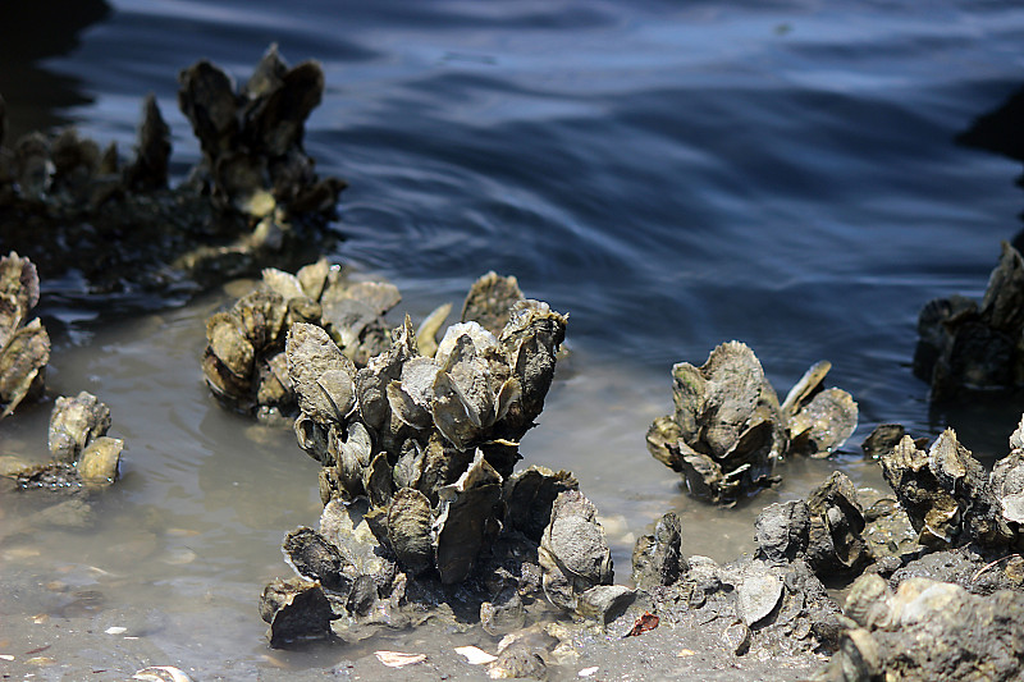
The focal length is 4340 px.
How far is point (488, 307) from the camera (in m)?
3.673
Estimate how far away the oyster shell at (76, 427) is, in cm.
348.5
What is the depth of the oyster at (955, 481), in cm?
332.0
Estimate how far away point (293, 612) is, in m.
3.263
